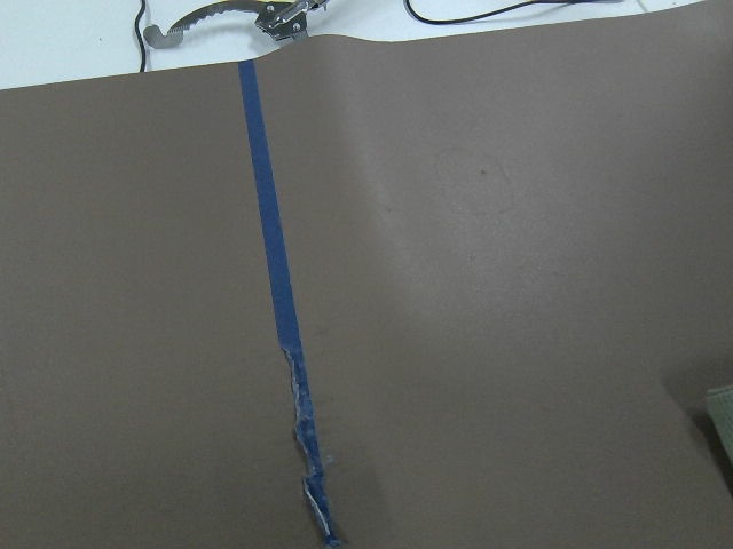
- Less than 110 millimeters between the lens and the point at <551, 305>?
- No
- camera to the point at <542, 440> longer than camera to the point at <627, 236>?
- No
- Work out how far the point at <542, 440> is from the point at <144, 74>. A rough figure will do. Reply in plain English.
- Between the point at <542, 440> and the point at <144, 74>, the distance is 305 millimeters.
- Not the pixel distance, the real one: how far is the point at <62, 320> from the point at <34, 459>? A rough figure will do. Reply in plain English.
- The point at <62, 320> and the point at <34, 459> sit about 63 millimeters from each other.
- Which has the larger depth value, the point at <34, 459> or the point at <144, 74>? Reply in plain English.
- Comparing how far the point at <34, 459> and the point at <144, 74> are from the camera, the farther is the point at <144, 74>.
